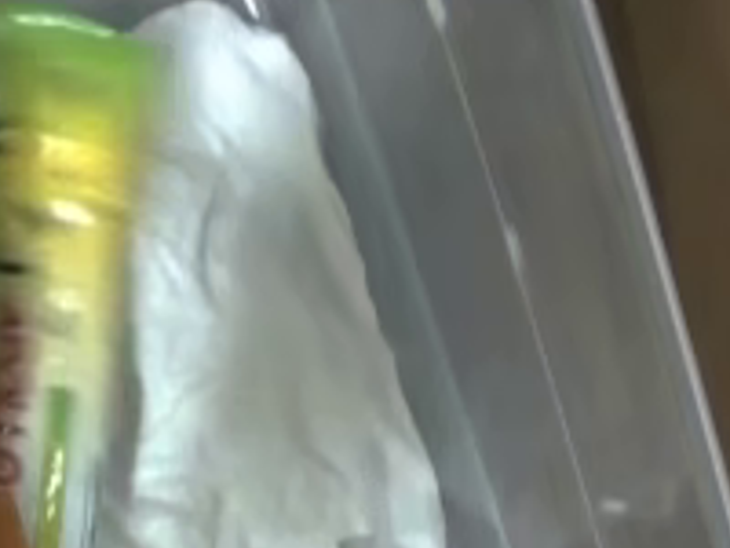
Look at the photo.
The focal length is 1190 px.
Prompt: Depth-wise, which is further back, pixel (304, 356) or pixel (12, 144)?
Response: Pixel (304, 356), it's more distant.

Prompt: How far is pixel (206, 129) from where the picture was taken? A rough figure will do.
Response: Approximately 23 centimeters.

Prompt: Please tell me the depth of pixel (239, 403) as seen from the camera. A rough figure will do.
Response: Roughly 23 centimeters from the viewpoint.

Prompt: How much distance separates the camera from pixel (260, 319)? A rough figure will do.
Response: Roughly 24 centimeters.

